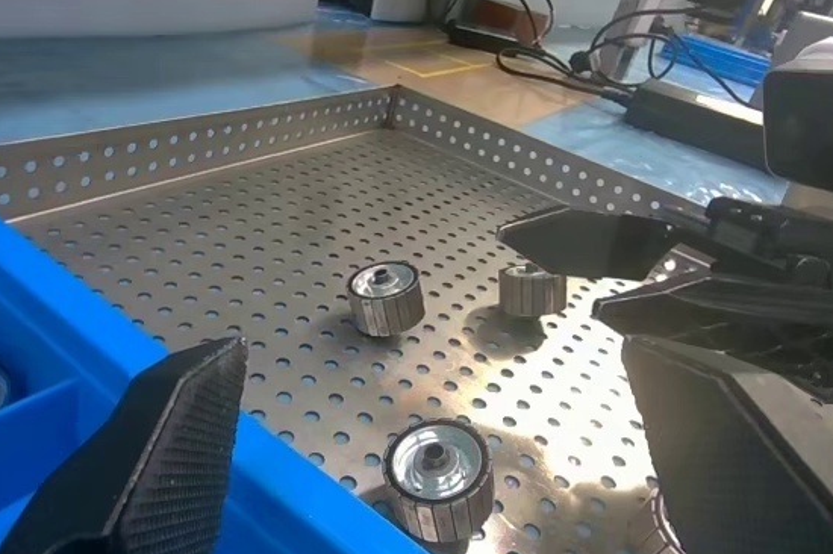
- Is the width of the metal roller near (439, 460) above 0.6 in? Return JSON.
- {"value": true}
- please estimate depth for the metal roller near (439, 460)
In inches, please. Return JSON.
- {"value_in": 7.8}
